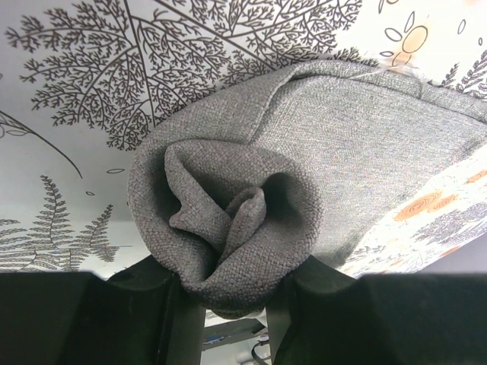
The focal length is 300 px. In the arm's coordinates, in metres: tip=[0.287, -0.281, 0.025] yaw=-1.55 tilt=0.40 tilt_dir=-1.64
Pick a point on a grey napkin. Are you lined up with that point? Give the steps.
Grey napkin: pixel (275, 171)
Spot straight below the gripper: (229, 209)
Error right in the picture ≈ 0.007 m
Error up in the picture ≈ 0.054 m
Picture right, in the arm's axes = (cos(yaw), sin(yaw)) = (cos(-1.55), sin(-1.55)) = (0.021, -1.000)
Picture up, in the arm's axes = (-sin(yaw), cos(yaw)) = (1.000, 0.021)
Move = error right · picture right + error up · picture up = 0.007 · (0.021, -1.000) + 0.054 · (1.000, 0.021) = (0.054, -0.006) m
Target = tip + move = (0.287, -0.281) + (0.054, -0.006) = (0.341, -0.287) m
Length of the move = √(0.054² + (-0.006)²) = 0.054 m
Lined up (within 0.02 m)? 0.054 ≥ 0.02, so no
